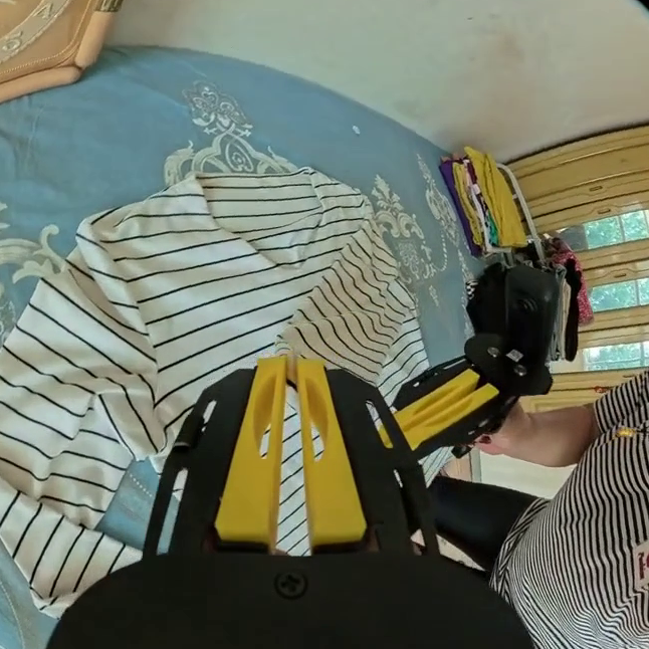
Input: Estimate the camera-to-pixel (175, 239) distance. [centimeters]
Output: In this image, the depth of pixel (175, 239) is roughly 24.9cm.
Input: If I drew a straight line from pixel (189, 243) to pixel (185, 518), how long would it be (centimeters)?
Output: Straight-line distance, pixel (189, 243) to pixel (185, 518): 26.4cm.
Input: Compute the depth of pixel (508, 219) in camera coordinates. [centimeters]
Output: In camera coordinates, pixel (508, 219) has a depth of 89.9cm.
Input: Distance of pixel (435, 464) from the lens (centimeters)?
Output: Looking through the camera, pixel (435, 464) is about 50.4cm away.
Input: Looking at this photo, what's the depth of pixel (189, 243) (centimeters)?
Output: The depth of pixel (189, 243) is 25.9cm.
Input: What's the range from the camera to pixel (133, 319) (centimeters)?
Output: Pixel (133, 319) sits 20.7cm from the camera.
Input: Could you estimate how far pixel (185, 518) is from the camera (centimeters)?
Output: From where the picture was taken, pixel (185, 518) is about 5.2cm away.
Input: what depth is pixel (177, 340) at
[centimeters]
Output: Pixel (177, 340) lies at roughly 23.4cm from the camera.
